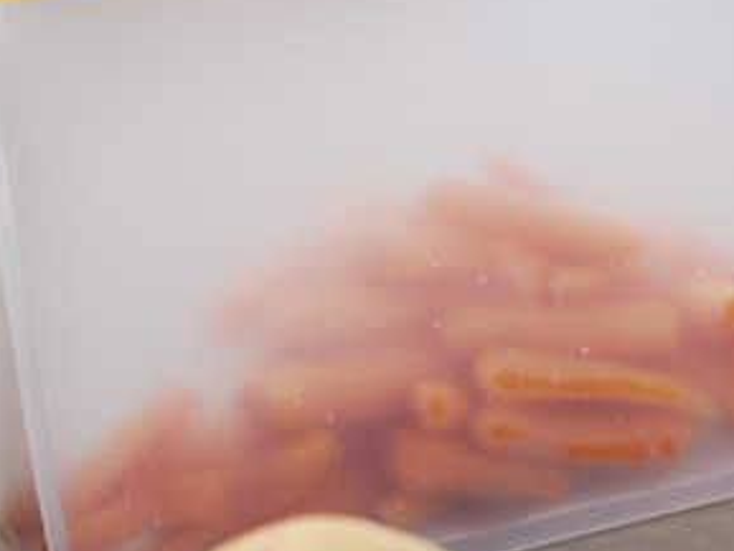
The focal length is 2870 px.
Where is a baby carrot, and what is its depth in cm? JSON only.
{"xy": [580, 379], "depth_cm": 58.8}
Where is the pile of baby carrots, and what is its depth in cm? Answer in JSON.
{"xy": [458, 382], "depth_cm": 58.2}
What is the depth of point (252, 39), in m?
0.569
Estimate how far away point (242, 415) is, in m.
0.567
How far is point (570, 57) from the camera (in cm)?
59.3
